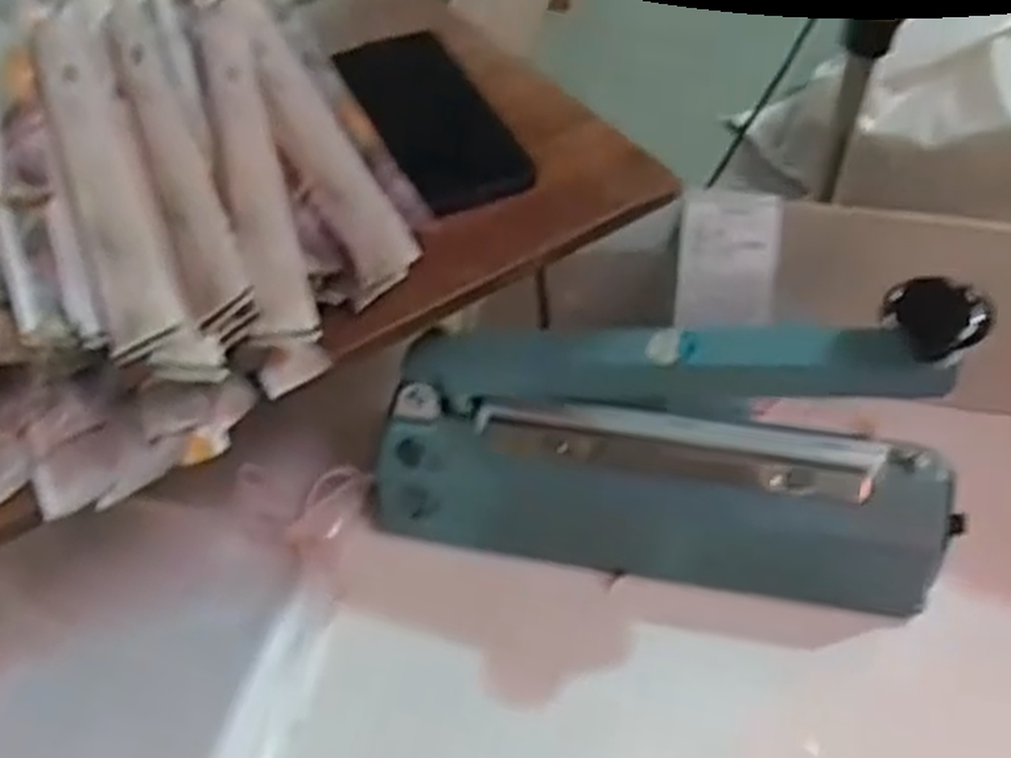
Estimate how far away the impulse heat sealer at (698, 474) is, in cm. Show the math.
Edges: (380, 438), (965, 517)
Real size across the line of sight: about 30.9 cm
Apparent size = sqrt((965 - 380)^2 + (517 - 438)^2) = 590 px
Focal length: about 1010 px
Depth = focal length * real size / apparent size = 1010 * 30.9 / 590 = 52.9 cm
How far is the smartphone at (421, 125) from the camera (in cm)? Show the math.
Edges: (375, 41), (493, 203)
Real size across the line of sight: about 11.7 cm
Apparent size = sqrt((493 - 375)^2 + (203 - 41)^2) = 200 px
Depth = focal length * real size / apparent size = 1010 * 11.7 / 200 = 59.1 cm
